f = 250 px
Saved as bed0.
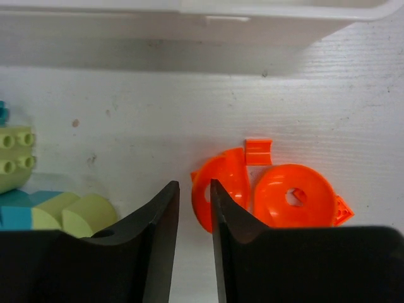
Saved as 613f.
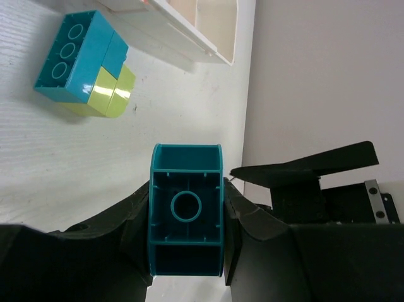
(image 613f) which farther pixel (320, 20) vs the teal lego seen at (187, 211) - Pixel (320, 20)
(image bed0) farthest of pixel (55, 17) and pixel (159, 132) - Pixel (159, 132)
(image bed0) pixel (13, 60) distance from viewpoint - 16.5 cm
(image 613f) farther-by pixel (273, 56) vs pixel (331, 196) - 52.4 cm
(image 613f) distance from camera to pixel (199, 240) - 10.6 cm
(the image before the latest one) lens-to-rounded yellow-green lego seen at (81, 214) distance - 14.9 cm
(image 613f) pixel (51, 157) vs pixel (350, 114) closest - Pixel (51, 157)
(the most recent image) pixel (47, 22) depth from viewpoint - 17.0 cm
